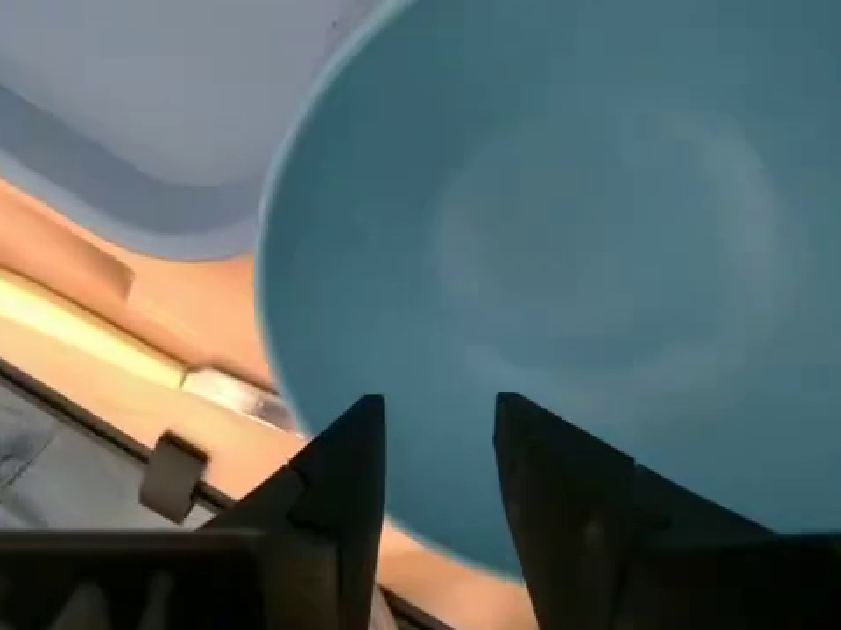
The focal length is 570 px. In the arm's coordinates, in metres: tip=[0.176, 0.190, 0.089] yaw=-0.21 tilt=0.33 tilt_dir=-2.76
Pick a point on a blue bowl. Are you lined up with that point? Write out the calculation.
Blue bowl: pixel (603, 209)
Where the gripper would land: (489, 244)
Offset right in the image ≈ 0.033 m
Offset up in the image ≈ 0.014 m
Image right, in the arm's axes = (cos(yaw), sin(yaw)) = (cos(-0.21), sin(-0.21)) = (0.978, -0.208)
Image up, in the arm's axes = (-sin(yaw), cos(yaw)) = (0.208, 0.978)
Move = offset right × image right + offset up × image up = 0.033 × (0.978, -0.208) + 0.014 × (0.208, 0.978) = (0.035, 0.007) m
Target = tip + move = (0.176, 0.190) + (0.035, 0.007) = (0.211, 0.197) m
Distance to move = √(0.035² + 0.007²) = 0.036 m
Lined up (within 0.02 m)? 0.036 ≥ 0.02, so no
